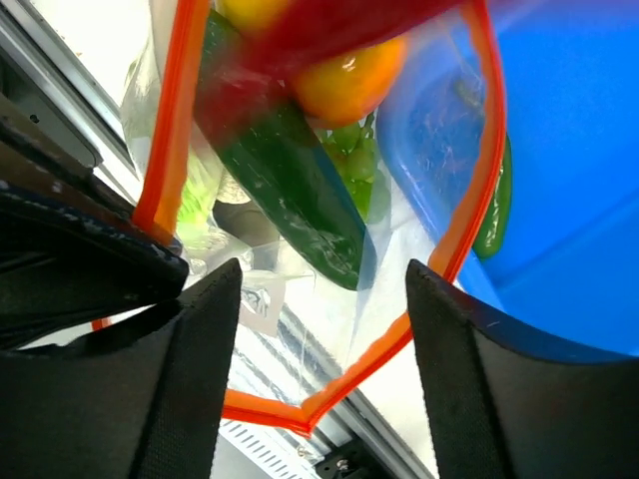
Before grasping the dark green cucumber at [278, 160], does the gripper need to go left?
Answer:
Yes
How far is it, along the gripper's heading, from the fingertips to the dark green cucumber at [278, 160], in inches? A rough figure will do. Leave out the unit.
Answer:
2
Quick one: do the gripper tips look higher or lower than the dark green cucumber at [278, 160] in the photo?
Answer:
Lower
